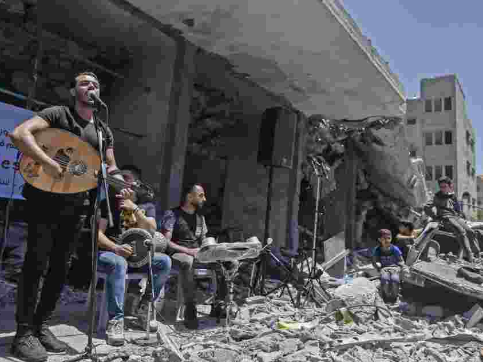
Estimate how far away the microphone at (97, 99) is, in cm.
258.2
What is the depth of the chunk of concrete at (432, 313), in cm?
511.7
